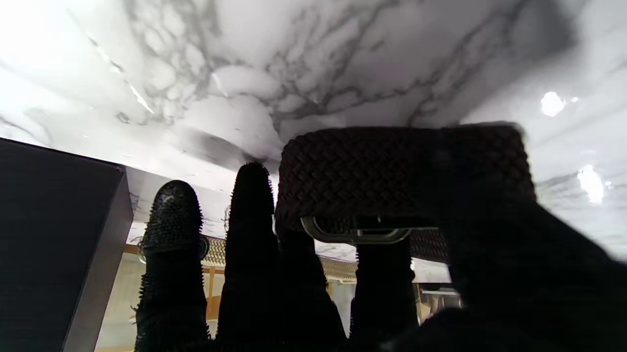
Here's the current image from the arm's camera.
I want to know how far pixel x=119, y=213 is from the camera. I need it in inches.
~6.8 inches

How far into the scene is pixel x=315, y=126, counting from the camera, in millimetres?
~104 millimetres

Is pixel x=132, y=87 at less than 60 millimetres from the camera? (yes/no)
No

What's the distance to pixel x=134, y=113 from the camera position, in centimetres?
~10.4 centimetres

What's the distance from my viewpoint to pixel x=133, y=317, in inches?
~20.9 inches

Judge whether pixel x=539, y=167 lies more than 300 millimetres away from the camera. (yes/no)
No

